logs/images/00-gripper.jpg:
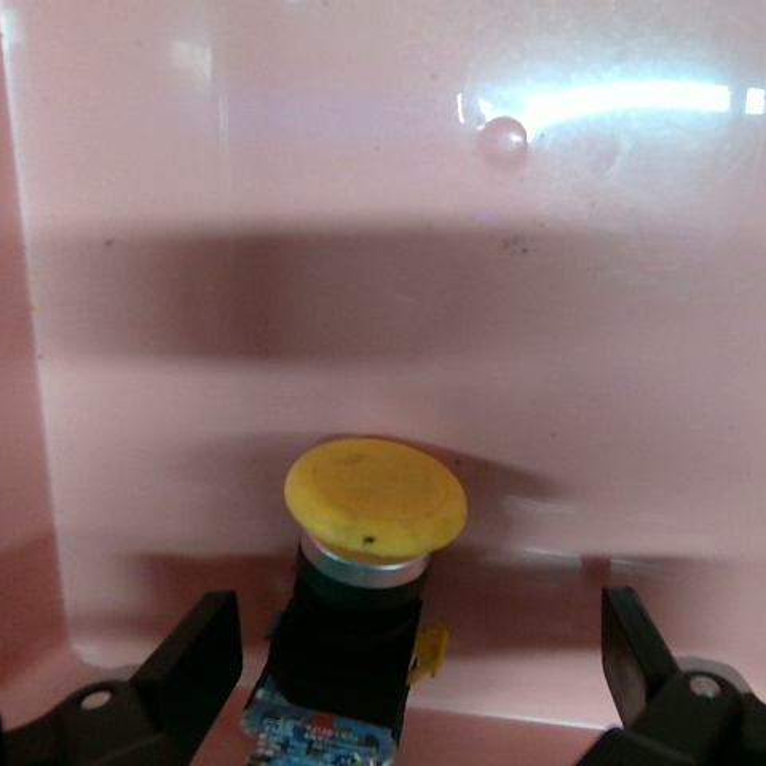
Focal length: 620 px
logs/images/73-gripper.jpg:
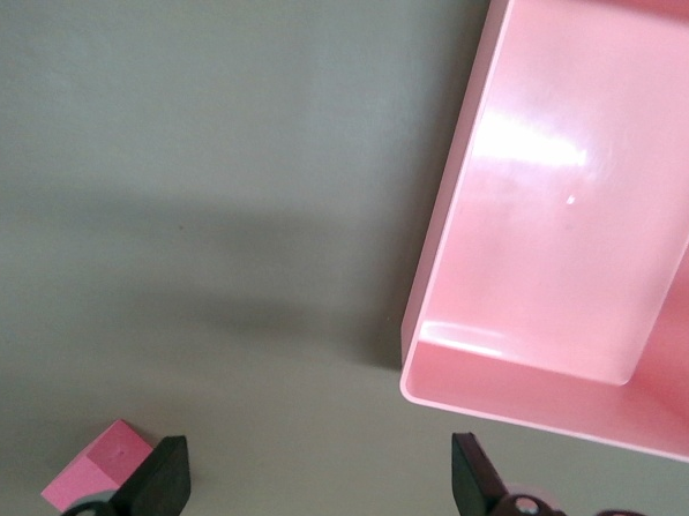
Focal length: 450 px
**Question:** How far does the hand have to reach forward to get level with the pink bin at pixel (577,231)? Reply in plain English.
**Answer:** I'd say 8.8 in.

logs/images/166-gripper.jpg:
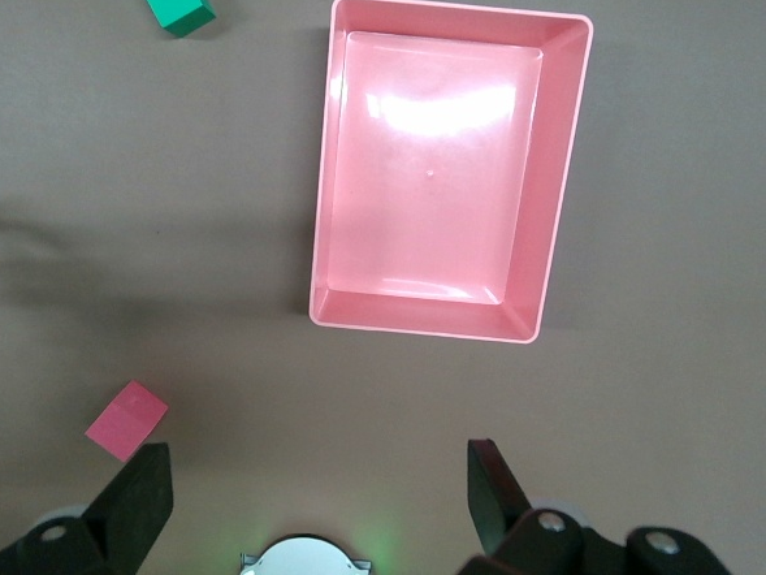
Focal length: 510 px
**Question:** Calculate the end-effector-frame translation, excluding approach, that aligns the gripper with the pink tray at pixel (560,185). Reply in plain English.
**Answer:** Move 8.5 in to the right and 3.9 in up to align with the pink tray at pixel (560,185).

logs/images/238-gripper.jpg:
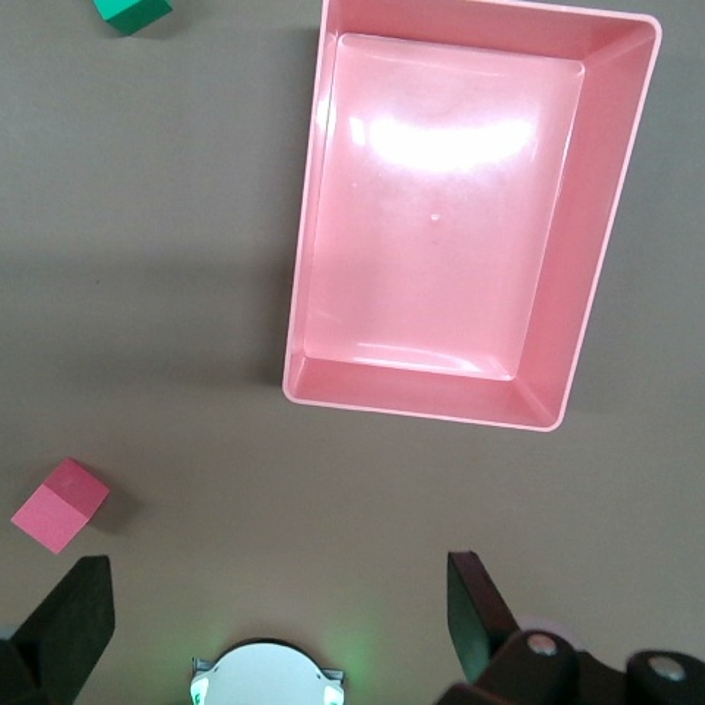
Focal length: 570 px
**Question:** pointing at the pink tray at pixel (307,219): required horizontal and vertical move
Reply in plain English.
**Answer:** Translate 0.2 in to the right and 5.3 in up.

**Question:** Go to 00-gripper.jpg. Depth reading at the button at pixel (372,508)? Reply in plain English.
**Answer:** Looks like 5.1 in.

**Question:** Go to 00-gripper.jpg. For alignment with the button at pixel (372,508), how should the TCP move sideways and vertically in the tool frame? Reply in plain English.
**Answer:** The offset is 0.3 in to the left and 1.5 in up.

